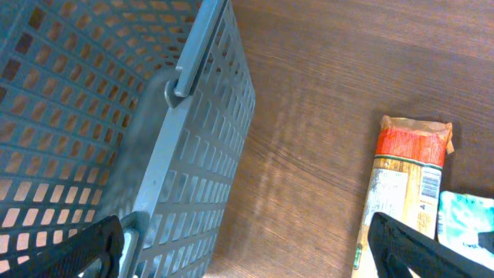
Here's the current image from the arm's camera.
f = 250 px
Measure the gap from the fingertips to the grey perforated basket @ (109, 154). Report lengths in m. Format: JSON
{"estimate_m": 0.43}
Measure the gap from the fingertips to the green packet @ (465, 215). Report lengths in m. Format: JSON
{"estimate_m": 0.37}
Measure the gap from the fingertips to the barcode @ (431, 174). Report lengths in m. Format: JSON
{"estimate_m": 0.34}
